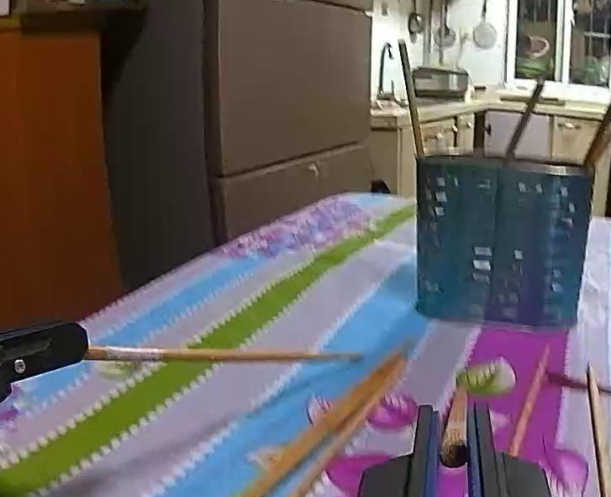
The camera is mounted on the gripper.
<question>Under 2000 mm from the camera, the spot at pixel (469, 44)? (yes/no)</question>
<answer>no</answer>
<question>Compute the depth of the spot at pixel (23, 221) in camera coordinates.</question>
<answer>86.7 cm</answer>
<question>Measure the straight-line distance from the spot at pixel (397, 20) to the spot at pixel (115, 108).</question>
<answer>233.2 cm</answer>
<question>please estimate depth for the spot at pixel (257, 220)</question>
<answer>106.2 cm</answer>
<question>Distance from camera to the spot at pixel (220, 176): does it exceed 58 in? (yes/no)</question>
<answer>no</answer>
